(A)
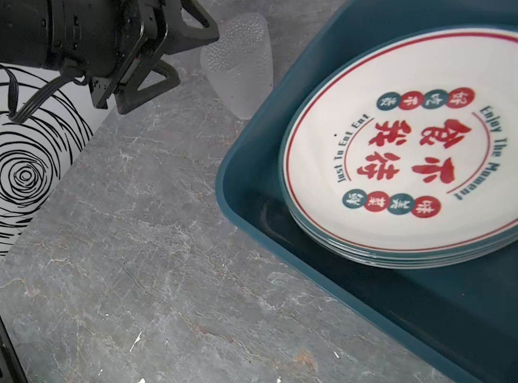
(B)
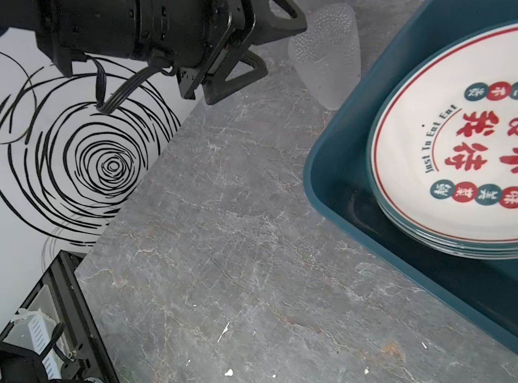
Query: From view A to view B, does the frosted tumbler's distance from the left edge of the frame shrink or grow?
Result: grow
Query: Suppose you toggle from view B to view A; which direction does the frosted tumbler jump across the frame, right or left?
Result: left
